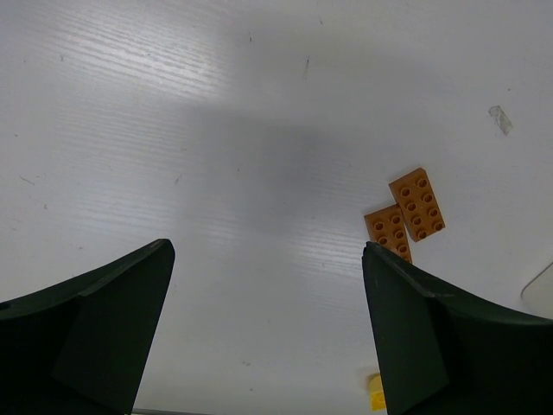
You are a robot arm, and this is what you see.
depth at the orange-brown lego at pixel (413, 194) (mm): 295
the orange-brown lego at pixel (413, 194)_width (mm): 29
